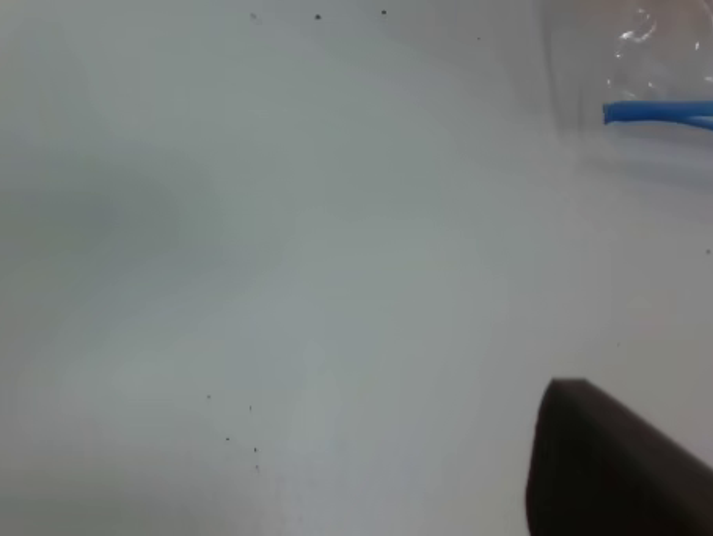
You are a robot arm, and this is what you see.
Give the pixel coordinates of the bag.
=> (665, 49)
